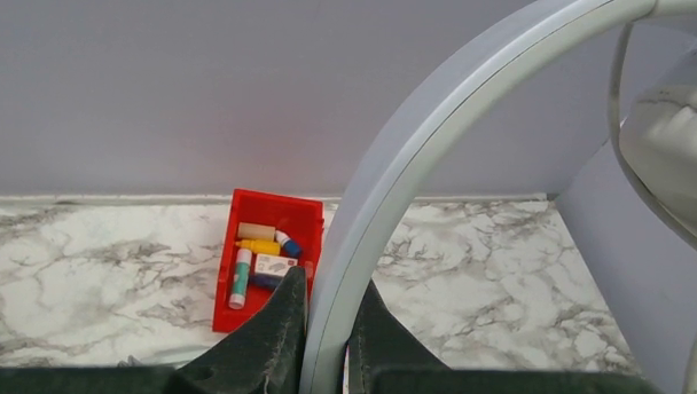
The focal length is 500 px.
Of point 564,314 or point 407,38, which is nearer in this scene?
point 407,38

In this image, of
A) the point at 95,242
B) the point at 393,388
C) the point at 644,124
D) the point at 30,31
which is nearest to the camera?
the point at 393,388

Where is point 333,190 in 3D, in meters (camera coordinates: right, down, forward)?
(-0.024, -0.009, 0.794)

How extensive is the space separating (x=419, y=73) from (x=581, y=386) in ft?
2.05

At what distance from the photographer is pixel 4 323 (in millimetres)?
560

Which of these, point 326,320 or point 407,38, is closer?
point 326,320

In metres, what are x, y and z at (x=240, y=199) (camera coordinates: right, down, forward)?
(-0.142, 0.004, 0.654)

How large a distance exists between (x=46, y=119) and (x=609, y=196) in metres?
0.83

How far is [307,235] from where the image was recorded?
0.69 metres

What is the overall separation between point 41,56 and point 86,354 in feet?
1.07

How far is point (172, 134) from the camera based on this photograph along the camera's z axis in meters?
0.64

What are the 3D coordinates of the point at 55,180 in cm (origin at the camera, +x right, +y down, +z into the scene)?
(-38.8, -2.2, 66.1)

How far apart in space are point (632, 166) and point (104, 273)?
25.16 inches

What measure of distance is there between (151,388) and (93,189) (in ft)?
2.42

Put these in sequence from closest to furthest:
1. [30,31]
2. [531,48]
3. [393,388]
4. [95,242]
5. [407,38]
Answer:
[393,388]
[531,48]
[30,31]
[407,38]
[95,242]

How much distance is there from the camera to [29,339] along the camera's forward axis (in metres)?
0.56

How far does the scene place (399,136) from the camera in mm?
91

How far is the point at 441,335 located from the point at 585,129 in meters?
0.41

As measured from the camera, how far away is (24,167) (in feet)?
2.08

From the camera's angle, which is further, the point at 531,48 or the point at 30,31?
the point at 30,31

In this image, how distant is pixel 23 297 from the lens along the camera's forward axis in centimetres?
58.5

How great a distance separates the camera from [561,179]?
2.940ft

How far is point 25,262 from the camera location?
61.1cm
